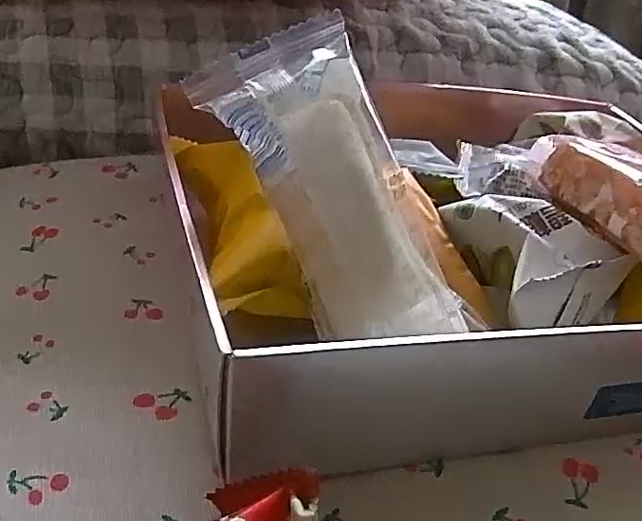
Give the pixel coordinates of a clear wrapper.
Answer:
(350, 212)

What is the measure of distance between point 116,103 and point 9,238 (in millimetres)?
97

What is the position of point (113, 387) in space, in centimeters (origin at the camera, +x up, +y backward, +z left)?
(-3.8, -21.0, 6.4)

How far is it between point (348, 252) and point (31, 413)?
10.6 centimetres

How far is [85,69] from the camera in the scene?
33.3 cm

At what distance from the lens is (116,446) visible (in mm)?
191

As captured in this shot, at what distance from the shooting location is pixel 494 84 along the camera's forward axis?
1.300 ft

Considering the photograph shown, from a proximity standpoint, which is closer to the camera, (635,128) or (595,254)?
(595,254)

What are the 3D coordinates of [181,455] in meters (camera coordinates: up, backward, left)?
(-0.055, -0.191, 0.039)

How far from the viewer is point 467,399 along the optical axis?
0.18 meters

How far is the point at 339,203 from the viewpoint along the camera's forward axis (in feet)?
0.65

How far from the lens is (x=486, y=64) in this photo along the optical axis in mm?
397

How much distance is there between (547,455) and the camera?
0.20m

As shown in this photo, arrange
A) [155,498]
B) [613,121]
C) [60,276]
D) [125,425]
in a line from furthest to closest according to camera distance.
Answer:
[613,121] > [60,276] > [125,425] > [155,498]

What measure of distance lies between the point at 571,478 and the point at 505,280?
6.8 centimetres

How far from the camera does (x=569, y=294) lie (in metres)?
0.21

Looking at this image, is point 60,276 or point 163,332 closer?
point 163,332

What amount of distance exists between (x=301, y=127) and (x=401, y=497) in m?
0.11

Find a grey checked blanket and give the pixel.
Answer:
[27,70]

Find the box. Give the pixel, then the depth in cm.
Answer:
[492,402], 18.7 cm
